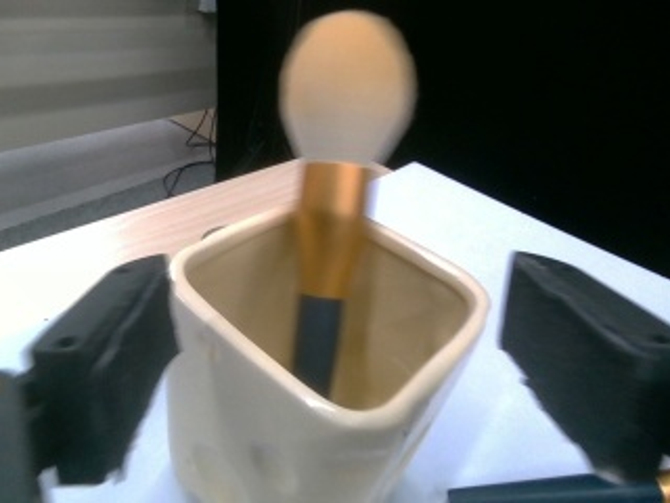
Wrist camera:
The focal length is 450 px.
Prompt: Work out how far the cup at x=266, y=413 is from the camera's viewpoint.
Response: 11.1cm

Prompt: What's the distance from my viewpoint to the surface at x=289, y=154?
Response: 141.2cm

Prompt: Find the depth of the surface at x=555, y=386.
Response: 8.3cm

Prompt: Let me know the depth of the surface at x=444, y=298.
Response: 15.8cm

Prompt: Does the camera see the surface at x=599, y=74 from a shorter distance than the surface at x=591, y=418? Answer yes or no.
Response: no

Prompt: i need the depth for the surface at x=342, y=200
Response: 14.9cm

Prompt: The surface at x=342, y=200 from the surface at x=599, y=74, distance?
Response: 79.5cm

